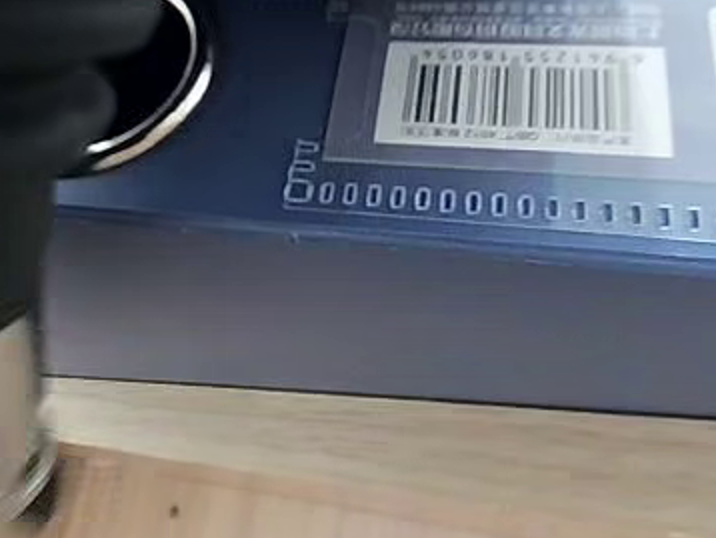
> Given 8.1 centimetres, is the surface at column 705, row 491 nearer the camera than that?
no
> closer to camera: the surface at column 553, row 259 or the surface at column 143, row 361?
the surface at column 553, row 259
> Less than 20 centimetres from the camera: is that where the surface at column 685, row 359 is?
yes
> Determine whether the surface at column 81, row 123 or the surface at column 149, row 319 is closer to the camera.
the surface at column 81, row 123
